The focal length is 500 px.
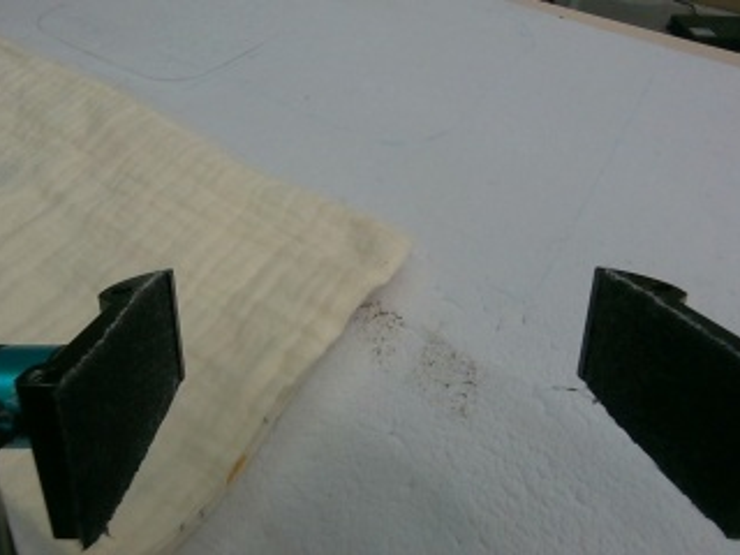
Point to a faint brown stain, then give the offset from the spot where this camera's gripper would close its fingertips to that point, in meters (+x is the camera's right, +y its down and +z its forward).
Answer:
(433,357), offset (0.021, 0.020, 0.055)

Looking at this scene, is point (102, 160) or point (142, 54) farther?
point (142, 54)

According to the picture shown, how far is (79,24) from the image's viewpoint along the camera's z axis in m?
0.306

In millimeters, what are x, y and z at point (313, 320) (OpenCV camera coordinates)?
(-20, 15, 171)

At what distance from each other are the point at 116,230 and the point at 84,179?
0.127ft

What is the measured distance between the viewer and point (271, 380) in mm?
156

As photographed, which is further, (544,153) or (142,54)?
(142,54)

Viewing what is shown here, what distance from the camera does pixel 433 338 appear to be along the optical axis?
172mm

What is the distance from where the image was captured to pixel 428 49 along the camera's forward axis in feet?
1.014

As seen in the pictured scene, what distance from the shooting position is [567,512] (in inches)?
5.51

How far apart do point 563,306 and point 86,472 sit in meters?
0.163

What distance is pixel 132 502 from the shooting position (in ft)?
0.422

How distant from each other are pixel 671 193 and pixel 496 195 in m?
0.080

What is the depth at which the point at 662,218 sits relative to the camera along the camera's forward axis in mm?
223

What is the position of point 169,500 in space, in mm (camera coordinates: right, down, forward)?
(-54, 60, 130)

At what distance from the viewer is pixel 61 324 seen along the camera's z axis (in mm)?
161

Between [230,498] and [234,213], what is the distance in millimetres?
112

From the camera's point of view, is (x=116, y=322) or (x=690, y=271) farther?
(x=690, y=271)
